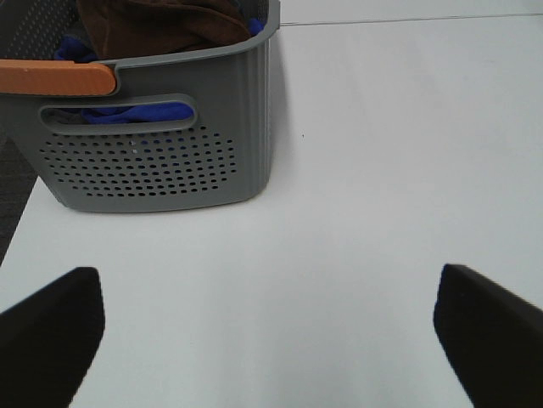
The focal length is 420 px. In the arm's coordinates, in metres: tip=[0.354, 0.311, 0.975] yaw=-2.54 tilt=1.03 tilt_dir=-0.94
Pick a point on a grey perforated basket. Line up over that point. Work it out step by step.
Grey perforated basket: pixel (170, 161)
Going straight down, the gripper lands: below the image
Gap right in the image ≈ -0.098 m
Gap up in the image ≈ 0.208 m
Image right, in the arm's axes = (cos(yaw), sin(yaw)) = (cos(-2.54), sin(-2.54)) = (-0.824, -0.566)
Image up, in the arm's axes = (-sin(yaw), cos(yaw)) = (0.566, -0.824)
Move = gap right · image right + gap up · image up = -0.098 · (-0.824, -0.566) + 0.208 · (0.566, -0.824) = (0.198, -0.116) m
Goal = tip + move = (0.354, 0.311) + (0.198, -0.116) = (0.552, 0.195) m
Length of the move = √(0.198² + (-0.116)²) = 0.229 m
Lined up before moving (within 0.02 m)? 0.229 ≥ 0.02, so no
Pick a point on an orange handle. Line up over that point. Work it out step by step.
Orange handle: pixel (54, 77)
Going straight down, the gripper lands: below the image
Gap right in the image ≈ -0.157 m
Gap up in the image ≈ 0.200 m
Image right, in the arm's axes = (cos(yaw), sin(yaw)) = (cos(-2.54), sin(-2.54)) = (-0.824, -0.566)
Image up, in the arm's axes = (-sin(yaw), cos(yaw)) = (0.566, -0.824)
Move = gap right · image right + gap up · image up = -0.157 · (-0.824, -0.566) + 0.200 · (0.566, -0.824) = (0.243, -0.076) m
Goal = tip + move = (0.354, 0.311) + (0.243, -0.076) = (0.597, 0.235) m
Length of the move = √(0.243² + (-0.076)²) = 0.255 m
Lined up before moving (within 0.02 m)? 0.255 ≥ 0.02, so no
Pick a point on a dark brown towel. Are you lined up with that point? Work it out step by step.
Dark brown towel: pixel (161, 23)
Going straight down, the gripper lands: below the image
Gap right in the image ≈ -0.129 m
Gap up in the image ≈ 0.398 m
Image right, in the arm's axes = (cos(yaw), sin(yaw)) = (cos(-2.54), sin(-2.54)) = (-0.824, -0.566)
Image up, in the arm's axes = (-sin(yaw), cos(yaw)) = (0.566, -0.824)
Move = gap right · image right + gap up · image up = -0.129 · (-0.824, -0.566) + 0.398 · (0.566, -0.824) = (0.332, -0.255) m
Goal = tip + move = (0.354, 0.311) + (0.332, -0.255) = (0.686, 0.056) m
Length of the move = √(0.332² + (-0.255)²) = 0.419 m
Lined up (within 0.02 m)? 0.419 ≥ 0.02, so no
